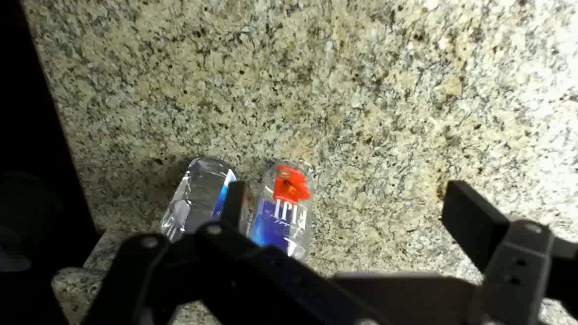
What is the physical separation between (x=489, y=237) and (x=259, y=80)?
0.320 meters

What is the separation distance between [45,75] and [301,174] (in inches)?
13.05

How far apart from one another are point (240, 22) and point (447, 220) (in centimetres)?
29.4

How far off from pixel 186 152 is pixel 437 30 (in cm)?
32.7

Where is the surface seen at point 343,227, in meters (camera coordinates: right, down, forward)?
(0.080, 0.097, 0.540)

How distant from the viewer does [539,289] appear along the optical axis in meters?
0.085

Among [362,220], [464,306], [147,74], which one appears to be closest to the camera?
[464,306]

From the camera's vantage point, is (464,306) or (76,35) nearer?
(464,306)

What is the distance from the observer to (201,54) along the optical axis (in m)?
0.395

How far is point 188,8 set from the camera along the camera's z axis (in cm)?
36.6

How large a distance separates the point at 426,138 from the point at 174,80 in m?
0.303

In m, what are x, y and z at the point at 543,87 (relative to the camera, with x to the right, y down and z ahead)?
(0.264, -0.078, 0.385)

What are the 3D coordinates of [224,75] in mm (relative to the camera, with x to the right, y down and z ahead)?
(-73, -98, 408)

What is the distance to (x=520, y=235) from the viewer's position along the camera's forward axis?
0.377 feet

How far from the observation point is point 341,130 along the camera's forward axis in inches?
17.25

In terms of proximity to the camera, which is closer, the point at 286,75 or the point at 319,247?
the point at 286,75

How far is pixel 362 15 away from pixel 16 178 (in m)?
1.869

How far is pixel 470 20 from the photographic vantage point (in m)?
0.351

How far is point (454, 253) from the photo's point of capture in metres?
0.550

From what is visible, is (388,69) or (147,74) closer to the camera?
(388,69)

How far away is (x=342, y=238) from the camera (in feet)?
1.815

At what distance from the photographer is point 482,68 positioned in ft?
1.239

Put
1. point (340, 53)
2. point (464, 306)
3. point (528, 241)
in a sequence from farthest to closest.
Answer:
point (340, 53) > point (528, 241) > point (464, 306)
